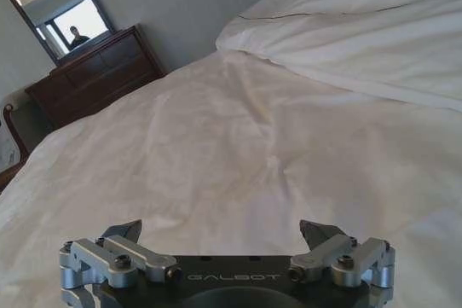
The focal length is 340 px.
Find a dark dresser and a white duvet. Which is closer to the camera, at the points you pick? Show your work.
Dark dresser: pixel (118, 66), depth ≈ 303.2 cm
White duvet: pixel (237, 147), depth ≈ 62.4 cm
Compare the depths: 62.4 < 303.2
Closer: white duvet
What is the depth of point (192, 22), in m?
3.393
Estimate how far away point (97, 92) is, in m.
3.106
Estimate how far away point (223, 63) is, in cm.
120.2
